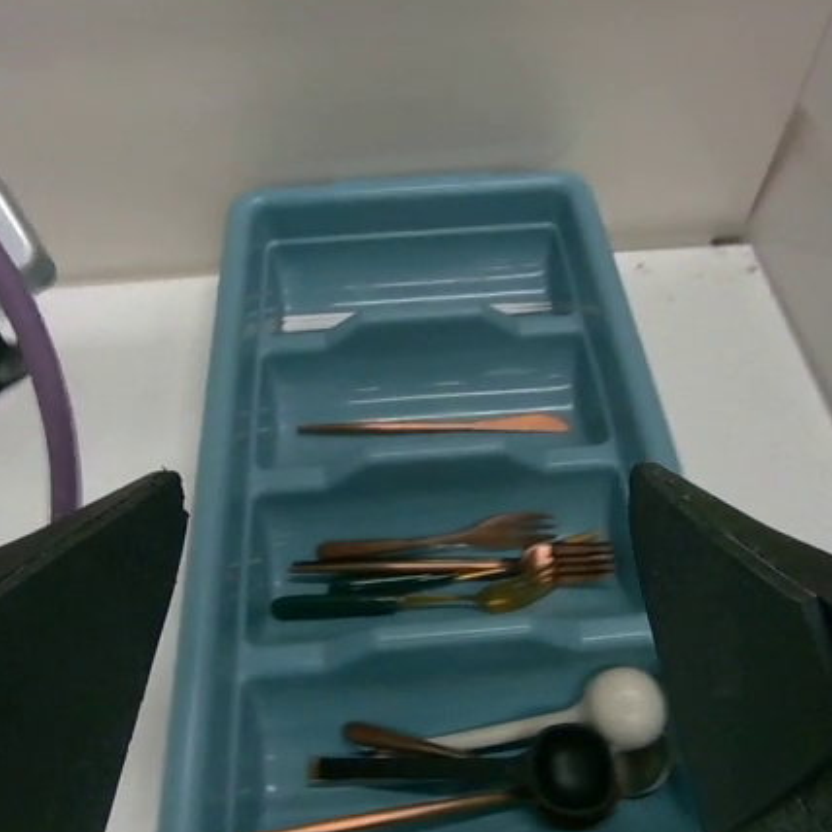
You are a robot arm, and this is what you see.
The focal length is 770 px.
What's the left-right separation from the fingertips to the black round-headed spoon at column 568, row 768?
1) 8.0 centimetres to the right
2) 8.0 centimetres to the left
1) 8.0 centimetres to the right
From the wrist camera view, is the cream-white round-headed spoon at column 613, row 704 on the gripper's left side?
1) No
2) Yes
1) No
Approach-axis distance from fingertips to the black round-headed spoon at column 568, row 768, please.
2.5 centimetres.
